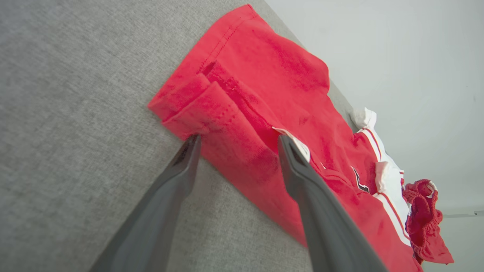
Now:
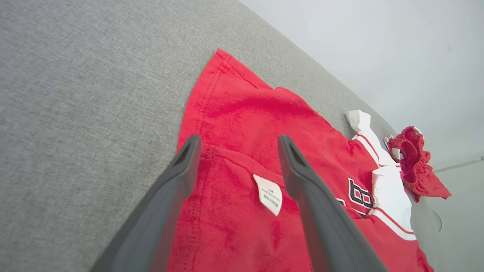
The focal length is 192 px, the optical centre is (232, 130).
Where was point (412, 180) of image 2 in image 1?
[420, 243]
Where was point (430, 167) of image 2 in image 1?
[439, 229]
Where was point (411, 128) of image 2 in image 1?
[427, 181]
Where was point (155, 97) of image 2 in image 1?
[116, 118]
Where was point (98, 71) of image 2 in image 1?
[24, 62]
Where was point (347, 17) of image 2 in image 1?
[377, 45]
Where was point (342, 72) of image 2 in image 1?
[358, 102]
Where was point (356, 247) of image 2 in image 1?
on the gripper
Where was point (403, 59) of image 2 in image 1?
[425, 101]
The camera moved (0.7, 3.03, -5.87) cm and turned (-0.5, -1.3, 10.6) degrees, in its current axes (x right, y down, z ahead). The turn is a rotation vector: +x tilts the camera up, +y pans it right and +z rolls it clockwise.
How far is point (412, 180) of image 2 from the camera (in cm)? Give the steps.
In image 1: (420, 243)
Lens distortion: too large to triangulate
Depth by eye ≈ 36.8 cm
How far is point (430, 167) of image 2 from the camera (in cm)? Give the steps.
In image 1: (439, 229)
Lens distortion: too large to triangulate
Depth by eye ≈ 39.8 cm
